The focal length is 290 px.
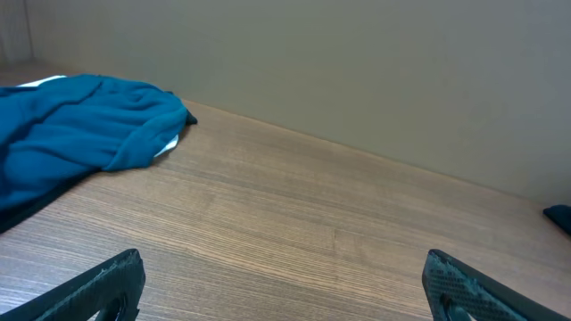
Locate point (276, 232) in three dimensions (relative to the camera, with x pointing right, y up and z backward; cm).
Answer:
(-1.2, -8.6, -35.1)

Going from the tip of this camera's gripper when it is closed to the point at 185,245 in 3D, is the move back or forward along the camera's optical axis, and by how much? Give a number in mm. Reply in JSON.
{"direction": "forward", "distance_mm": 203}

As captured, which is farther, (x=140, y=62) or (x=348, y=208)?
(x=140, y=62)

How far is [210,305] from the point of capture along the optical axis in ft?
0.827

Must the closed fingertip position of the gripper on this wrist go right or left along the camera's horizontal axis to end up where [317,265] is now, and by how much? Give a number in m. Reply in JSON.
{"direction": "right", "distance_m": 0.036}

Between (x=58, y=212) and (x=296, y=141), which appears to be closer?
(x=58, y=212)

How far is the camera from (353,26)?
0.511m

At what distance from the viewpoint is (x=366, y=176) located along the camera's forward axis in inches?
21.20

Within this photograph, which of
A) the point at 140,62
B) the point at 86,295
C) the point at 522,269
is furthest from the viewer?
the point at 140,62

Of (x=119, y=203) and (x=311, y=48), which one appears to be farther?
(x=311, y=48)

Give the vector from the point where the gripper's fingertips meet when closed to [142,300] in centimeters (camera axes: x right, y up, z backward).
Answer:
(-11.9, -8.2, -14.4)

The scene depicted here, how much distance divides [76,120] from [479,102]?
0.677 m

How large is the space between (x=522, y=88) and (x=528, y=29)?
0.106 meters

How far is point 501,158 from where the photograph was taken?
62.0 cm

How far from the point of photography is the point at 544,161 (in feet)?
2.016

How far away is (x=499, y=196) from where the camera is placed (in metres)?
0.630

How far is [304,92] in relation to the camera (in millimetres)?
583

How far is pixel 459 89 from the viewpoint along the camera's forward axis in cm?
55.2

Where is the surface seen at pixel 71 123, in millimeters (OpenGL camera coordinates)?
(-266, 47, -357)

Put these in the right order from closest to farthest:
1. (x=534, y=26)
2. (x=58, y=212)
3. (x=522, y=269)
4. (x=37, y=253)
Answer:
(x=37, y=253) → (x=58, y=212) → (x=522, y=269) → (x=534, y=26)

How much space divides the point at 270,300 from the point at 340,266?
0.324ft

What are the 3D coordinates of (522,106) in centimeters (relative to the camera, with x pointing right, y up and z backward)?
(46.0, 10.7, -55.7)

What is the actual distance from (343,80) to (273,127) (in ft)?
0.559

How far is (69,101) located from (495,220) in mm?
717

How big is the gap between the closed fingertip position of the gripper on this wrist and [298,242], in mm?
260

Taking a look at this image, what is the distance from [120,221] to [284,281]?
7.13 inches

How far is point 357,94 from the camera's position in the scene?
0.574m
